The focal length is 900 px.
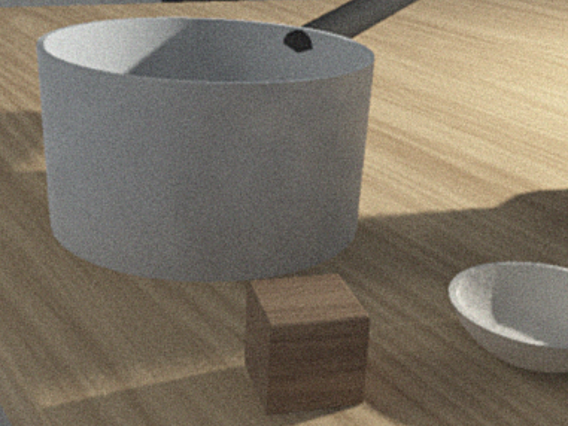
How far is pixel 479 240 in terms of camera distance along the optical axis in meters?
0.48

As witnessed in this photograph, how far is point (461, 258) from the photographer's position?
45.8 centimetres

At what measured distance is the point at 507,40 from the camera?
3.542 ft

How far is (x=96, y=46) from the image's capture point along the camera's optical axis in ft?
1.67

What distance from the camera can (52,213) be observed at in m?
0.46

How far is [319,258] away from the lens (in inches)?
17.46

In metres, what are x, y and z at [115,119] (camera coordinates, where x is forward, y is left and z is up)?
(0.397, 0.074, 0.041)

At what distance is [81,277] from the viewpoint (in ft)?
1.38

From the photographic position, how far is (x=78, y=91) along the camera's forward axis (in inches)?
15.92

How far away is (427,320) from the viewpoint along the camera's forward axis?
15.45 inches
